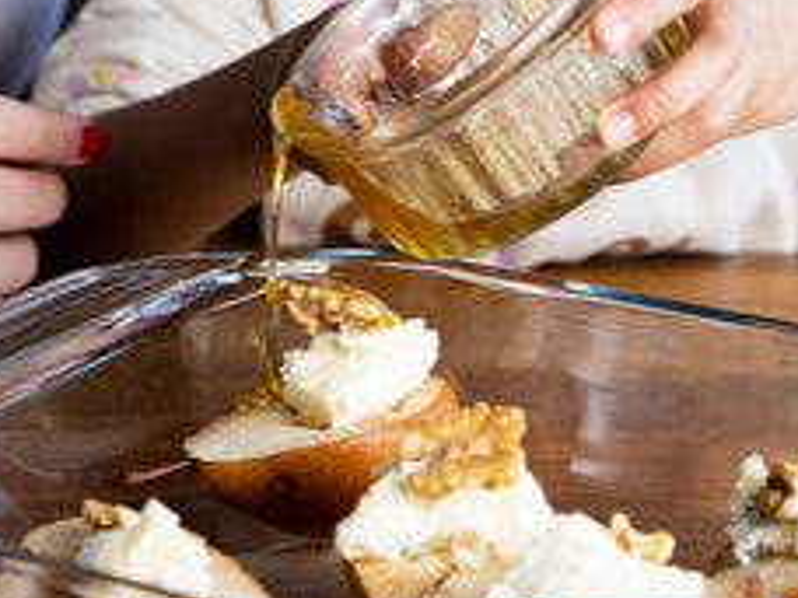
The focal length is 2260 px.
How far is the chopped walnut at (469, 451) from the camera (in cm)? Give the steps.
Opposite edges: (396, 462), (524, 440)
Physical size ≈ 4.4 cm
Size in the image = √((524 − 396)² + (462 − 440)²) = 130 px
Depth = focal length × physical size / size in the image = 2260 × 4.4 / 130 = 76.5 cm
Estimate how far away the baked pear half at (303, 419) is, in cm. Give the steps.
Opposite edges: (374, 296), (255, 516)
Physical size ≈ 9.2 cm
Size in the image = √((374 − 255)² + (516 − 296)²) = 250 px
Depth = focal length × physical size / size in the image = 2260 × 9.2 / 250 = 83.2 cm
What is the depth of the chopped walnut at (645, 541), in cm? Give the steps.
Opposite edges: (607, 523), (675, 553)
Physical size ≈ 2.4 cm
Size in the image = √((675 − 607)² + (553 − 523)²) = 74 px
Depth = focal length × physical size / size in the image = 2260 × 2.4 / 74 = 73.3 cm
